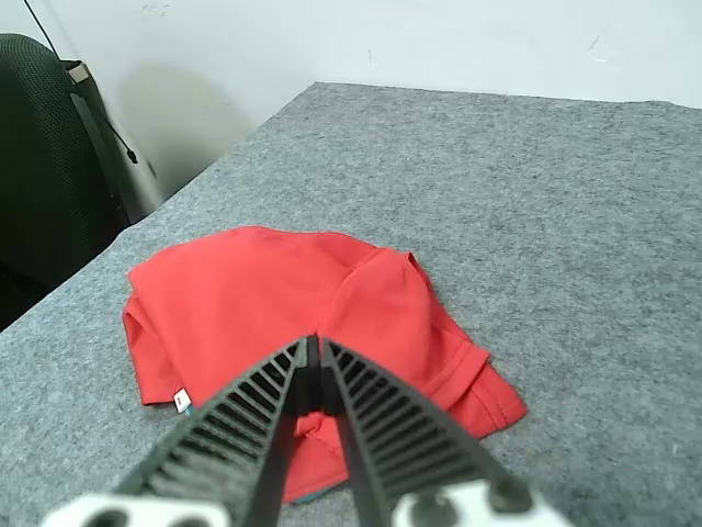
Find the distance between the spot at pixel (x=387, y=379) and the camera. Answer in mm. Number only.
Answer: 109
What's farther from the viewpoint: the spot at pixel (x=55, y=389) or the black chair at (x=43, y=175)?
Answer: black chair at (x=43, y=175)
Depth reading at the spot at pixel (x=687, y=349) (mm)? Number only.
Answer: 263
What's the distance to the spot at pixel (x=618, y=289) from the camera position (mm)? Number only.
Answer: 301
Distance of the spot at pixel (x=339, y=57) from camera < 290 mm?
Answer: Nope.
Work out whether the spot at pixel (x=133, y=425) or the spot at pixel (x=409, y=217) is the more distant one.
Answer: spot at pixel (x=409, y=217)
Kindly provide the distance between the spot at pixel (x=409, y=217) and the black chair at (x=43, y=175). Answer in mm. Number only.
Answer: 410
